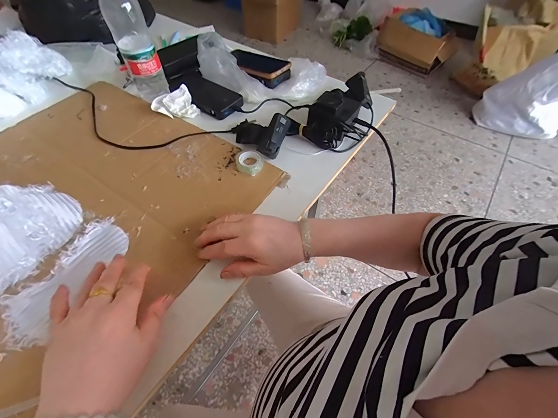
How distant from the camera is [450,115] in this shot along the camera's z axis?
1.809 metres

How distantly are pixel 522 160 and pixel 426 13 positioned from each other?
1.485 metres

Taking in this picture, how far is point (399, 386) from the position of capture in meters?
0.178

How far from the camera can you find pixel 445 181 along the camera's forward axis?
4.888 feet

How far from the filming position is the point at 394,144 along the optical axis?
1.618 metres

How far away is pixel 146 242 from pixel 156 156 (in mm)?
173

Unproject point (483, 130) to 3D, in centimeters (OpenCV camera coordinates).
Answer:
(134.5, -51.8, 170.5)

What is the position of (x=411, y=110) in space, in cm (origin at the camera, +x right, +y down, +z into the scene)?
(94.6, -70.1, 185.4)

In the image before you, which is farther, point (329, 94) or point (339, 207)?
point (339, 207)

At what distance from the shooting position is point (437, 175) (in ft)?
4.957

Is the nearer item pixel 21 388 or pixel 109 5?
pixel 21 388

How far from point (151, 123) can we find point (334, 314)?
0.535 metres

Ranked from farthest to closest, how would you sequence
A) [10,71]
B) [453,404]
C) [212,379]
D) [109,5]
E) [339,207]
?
[339,207]
[212,379]
[10,71]
[109,5]
[453,404]

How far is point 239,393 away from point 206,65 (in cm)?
100.9

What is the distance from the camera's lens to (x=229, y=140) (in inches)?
19.10

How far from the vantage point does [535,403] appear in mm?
140

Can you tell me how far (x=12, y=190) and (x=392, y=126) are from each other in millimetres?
1866

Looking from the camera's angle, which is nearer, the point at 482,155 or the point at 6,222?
the point at 6,222

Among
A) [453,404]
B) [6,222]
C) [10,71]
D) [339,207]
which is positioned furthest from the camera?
[339,207]

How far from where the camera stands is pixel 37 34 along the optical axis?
27.11 inches

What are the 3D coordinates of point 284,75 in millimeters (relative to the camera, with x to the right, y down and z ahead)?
(11, -296, 574)

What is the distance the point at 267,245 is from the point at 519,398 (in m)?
0.232

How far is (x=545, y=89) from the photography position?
144.3 cm
